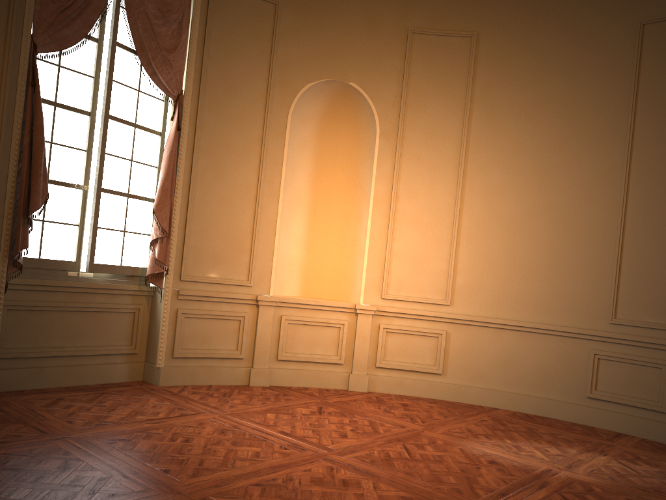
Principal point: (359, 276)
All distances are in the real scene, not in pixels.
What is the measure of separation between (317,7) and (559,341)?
4.09 m

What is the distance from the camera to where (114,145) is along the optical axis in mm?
4943

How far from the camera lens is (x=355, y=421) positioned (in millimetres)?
4645

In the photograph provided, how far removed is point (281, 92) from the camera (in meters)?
5.71

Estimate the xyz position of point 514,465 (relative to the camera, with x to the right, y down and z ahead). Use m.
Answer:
(1.05, 1.27, 3.89)

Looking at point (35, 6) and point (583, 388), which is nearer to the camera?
point (35, 6)

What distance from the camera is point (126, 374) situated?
17.2 ft

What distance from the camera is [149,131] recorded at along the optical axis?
17.2 feet

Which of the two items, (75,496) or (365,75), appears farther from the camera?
(365,75)

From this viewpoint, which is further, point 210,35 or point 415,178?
point 415,178

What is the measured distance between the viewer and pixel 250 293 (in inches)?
223

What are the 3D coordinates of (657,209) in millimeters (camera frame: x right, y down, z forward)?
(2658, -601, 5152)

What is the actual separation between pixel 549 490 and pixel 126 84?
4577 millimetres

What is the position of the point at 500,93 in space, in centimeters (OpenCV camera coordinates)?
(144, -187, 588)

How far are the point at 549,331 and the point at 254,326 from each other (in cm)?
288

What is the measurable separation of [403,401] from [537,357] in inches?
54.5

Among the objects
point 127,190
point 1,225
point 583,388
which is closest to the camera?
point 1,225

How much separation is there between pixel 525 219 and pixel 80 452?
437 cm

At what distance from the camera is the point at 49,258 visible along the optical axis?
4690mm

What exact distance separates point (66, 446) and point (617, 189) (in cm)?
492

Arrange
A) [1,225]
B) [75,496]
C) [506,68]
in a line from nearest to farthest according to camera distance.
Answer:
[75,496] → [1,225] → [506,68]

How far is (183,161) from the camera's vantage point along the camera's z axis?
526 cm

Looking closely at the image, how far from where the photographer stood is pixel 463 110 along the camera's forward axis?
5.95m
